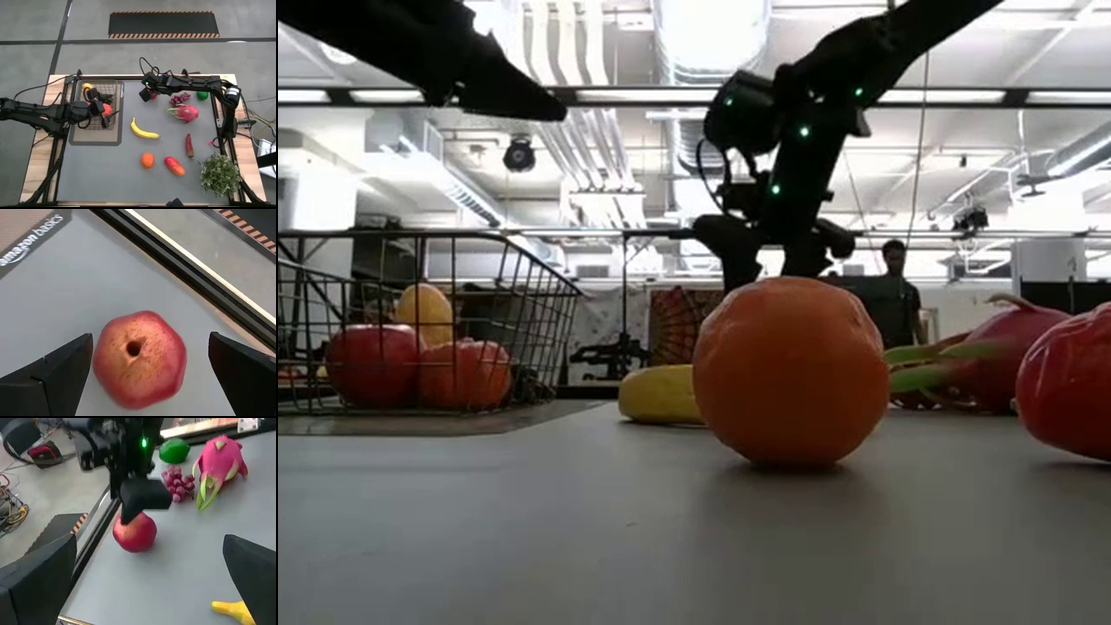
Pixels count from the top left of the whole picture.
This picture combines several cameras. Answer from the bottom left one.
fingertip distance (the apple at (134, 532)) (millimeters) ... 284
